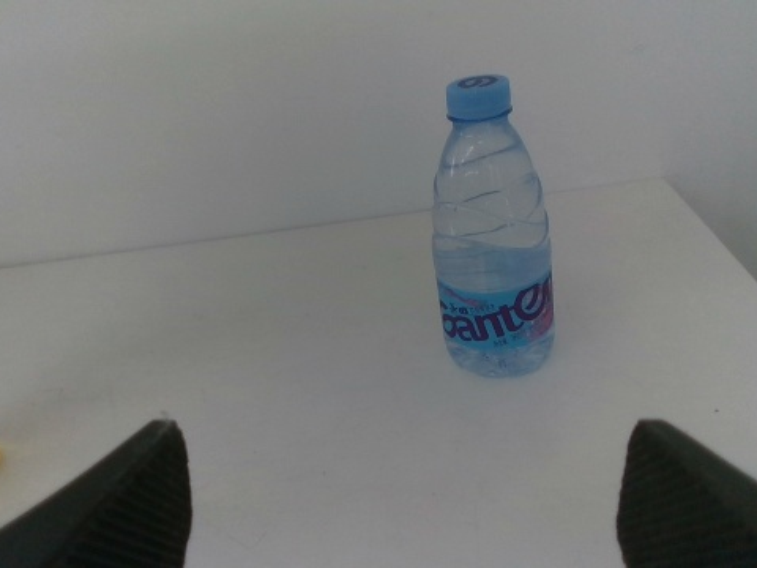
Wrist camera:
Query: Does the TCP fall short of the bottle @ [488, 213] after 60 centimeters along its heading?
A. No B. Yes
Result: A
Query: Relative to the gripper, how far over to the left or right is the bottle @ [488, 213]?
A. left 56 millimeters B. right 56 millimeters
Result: B
